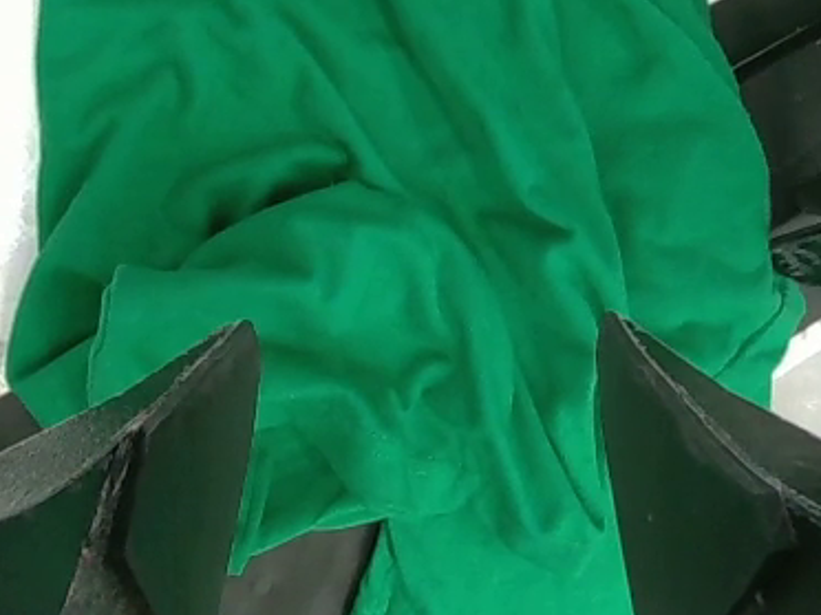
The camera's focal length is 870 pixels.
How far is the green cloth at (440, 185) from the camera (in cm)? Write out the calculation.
Physical size ~ 24.1 cm
Opposite edges: (40, 185), (764, 185)
Size in the image = 764 - 40 = 724 px
Distance from the camera = focal length * physical size / size in the image = 870 * 24.1 / 724 = 29.0 cm
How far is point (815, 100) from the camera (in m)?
0.34
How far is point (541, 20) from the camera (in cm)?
27.9
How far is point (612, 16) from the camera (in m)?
0.29
